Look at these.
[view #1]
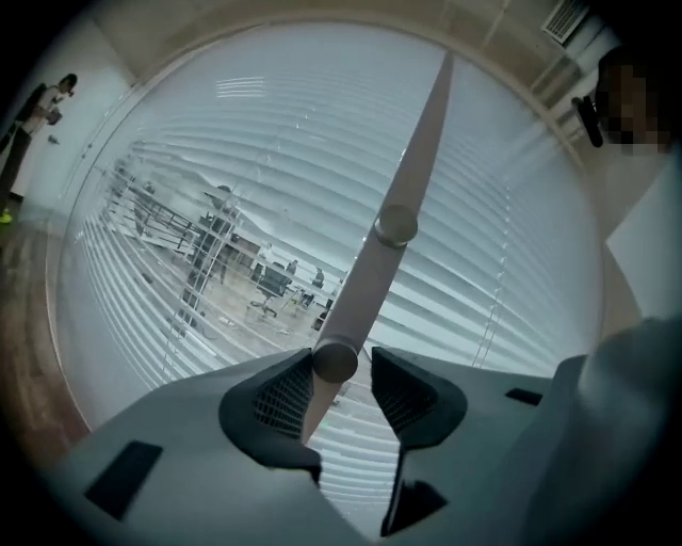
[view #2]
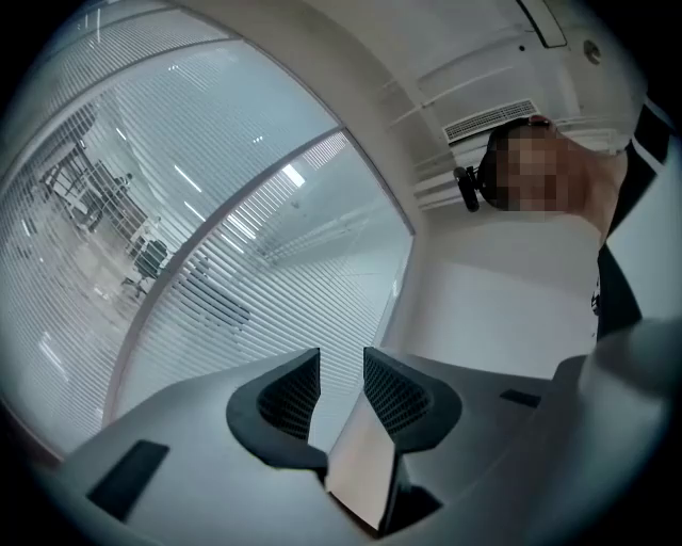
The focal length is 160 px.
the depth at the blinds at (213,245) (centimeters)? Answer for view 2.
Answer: 38.6 centimetres.
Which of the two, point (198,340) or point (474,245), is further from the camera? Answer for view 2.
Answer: Point (474,245).
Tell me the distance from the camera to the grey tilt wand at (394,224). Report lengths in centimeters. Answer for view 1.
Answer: 10.3 centimetres.
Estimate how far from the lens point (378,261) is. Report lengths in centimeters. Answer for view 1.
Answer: 10.7 centimetres.
